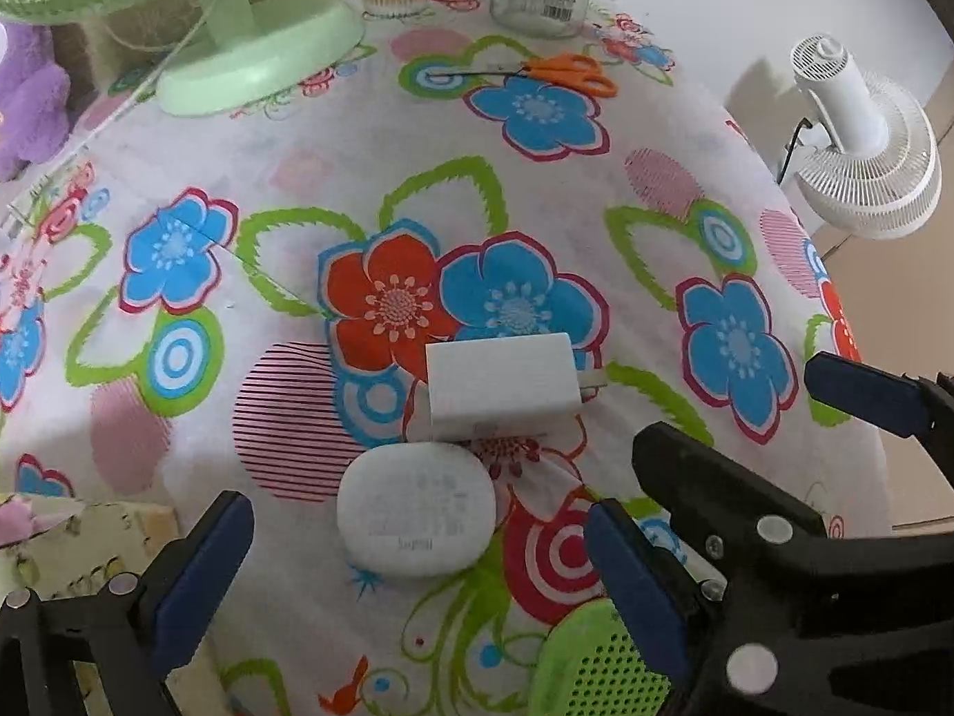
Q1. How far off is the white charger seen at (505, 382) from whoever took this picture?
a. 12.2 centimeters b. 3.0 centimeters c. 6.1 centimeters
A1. a.

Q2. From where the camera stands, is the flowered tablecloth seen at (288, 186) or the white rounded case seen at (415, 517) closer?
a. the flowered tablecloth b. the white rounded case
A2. b.

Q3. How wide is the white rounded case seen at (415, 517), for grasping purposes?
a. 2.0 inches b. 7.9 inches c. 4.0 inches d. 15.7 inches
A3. a.

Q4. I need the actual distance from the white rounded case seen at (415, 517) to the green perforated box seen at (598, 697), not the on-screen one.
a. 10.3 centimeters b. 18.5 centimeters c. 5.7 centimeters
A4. a.

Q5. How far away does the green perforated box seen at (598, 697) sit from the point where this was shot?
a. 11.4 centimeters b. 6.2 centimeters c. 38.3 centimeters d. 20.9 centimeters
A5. a.

